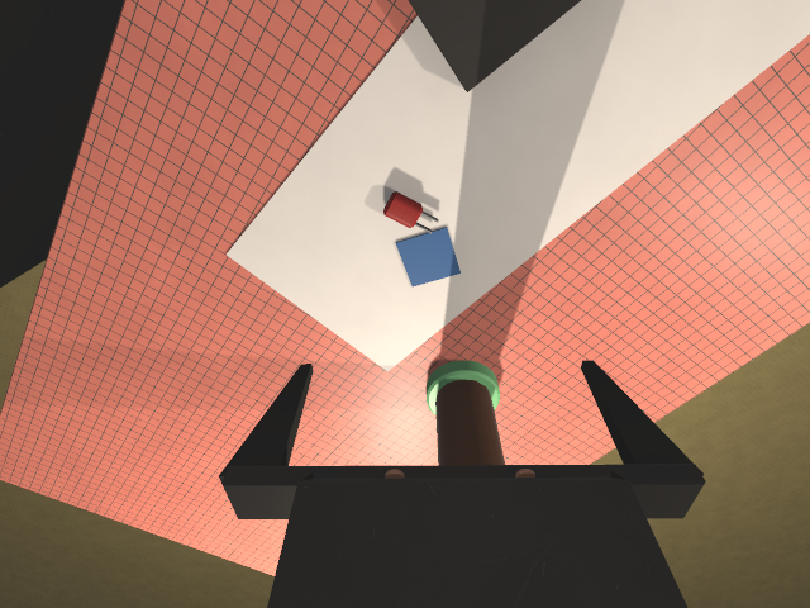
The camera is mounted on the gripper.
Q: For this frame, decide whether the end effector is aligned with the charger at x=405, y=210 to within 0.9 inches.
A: no
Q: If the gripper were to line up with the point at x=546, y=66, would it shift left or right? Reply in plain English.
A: In this image, the point at x=546, y=66 sits on the gripper's right.
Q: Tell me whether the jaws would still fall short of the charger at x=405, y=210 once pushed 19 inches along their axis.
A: no
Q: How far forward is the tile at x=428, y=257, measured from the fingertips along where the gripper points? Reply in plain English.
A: Ignoring sideways offset, the tile at x=428, y=257 is ahead of the fingertips along the tool axis by 10.6 inches.
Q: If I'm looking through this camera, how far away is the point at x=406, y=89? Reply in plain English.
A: From where the picture was taken, the point at x=406, y=89 is about 14.1 inches away.
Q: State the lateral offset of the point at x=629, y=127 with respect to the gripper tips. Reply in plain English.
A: The left/right gap between the gripper fingers and the point at x=629, y=127 measures 6.9 inches to the right.
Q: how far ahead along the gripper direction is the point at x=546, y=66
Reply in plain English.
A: For the fingertips to be even with the point at x=546, y=66, the arm must advance 10.8 inches.
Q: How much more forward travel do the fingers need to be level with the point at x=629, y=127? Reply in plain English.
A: Projected onto the approach axis, the distance from the fingertips to the point at x=629, y=127 comes to 10.7 inches.
